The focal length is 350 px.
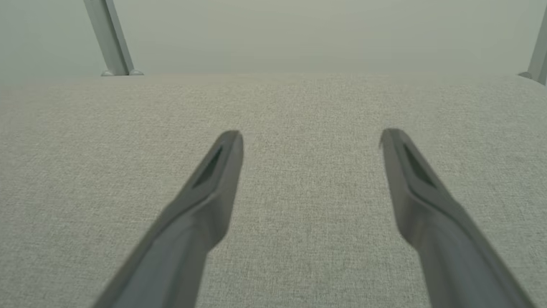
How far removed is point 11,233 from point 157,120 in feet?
0.538

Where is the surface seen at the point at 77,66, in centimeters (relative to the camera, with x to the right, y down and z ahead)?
(-48.4, -21.8, 89.0)

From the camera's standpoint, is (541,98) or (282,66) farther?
(282,66)

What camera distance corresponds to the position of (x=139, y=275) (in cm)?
6.7

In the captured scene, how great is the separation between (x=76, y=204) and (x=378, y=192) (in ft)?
0.810

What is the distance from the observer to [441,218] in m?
0.075

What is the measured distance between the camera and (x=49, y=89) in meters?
0.514

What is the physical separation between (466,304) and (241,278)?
0.199 metres

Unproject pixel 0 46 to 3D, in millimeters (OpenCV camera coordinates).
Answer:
(-657, -259, 859)

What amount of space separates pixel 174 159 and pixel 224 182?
0.857 feet

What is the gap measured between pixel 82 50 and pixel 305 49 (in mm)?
542

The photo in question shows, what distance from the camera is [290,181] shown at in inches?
12.00

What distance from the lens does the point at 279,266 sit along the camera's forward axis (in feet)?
0.817

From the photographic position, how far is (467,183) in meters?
0.289

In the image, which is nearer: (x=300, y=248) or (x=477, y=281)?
(x=477, y=281)

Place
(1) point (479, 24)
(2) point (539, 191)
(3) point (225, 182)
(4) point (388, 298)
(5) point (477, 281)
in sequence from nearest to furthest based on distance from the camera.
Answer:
(5) point (477, 281)
(3) point (225, 182)
(4) point (388, 298)
(2) point (539, 191)
(1) point (479, 24)

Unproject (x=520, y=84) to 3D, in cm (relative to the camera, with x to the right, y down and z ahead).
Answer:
(32.9, -9.1, 43.9)

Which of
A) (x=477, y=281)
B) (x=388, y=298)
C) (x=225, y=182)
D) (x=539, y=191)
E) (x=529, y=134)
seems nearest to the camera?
(x=477, y=281)

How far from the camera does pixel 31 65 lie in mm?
902

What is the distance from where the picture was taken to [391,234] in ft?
0.845

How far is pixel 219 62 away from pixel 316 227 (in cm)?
63.7

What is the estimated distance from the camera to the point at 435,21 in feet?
2.234
